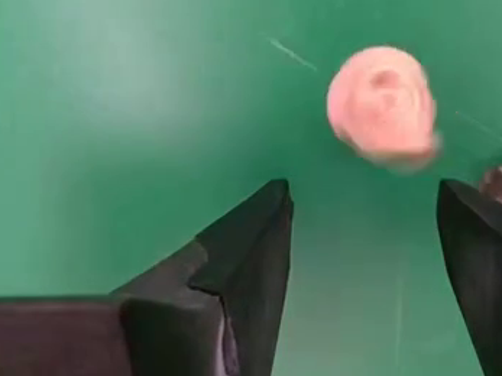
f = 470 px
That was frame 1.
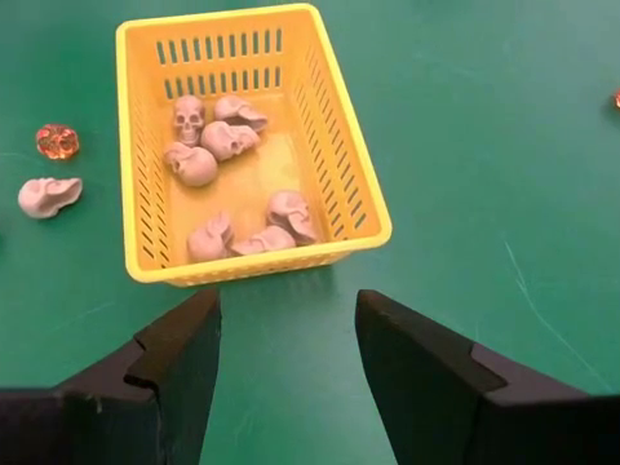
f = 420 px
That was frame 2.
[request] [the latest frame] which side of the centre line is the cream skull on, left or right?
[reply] left
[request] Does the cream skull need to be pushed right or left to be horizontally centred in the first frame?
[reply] left
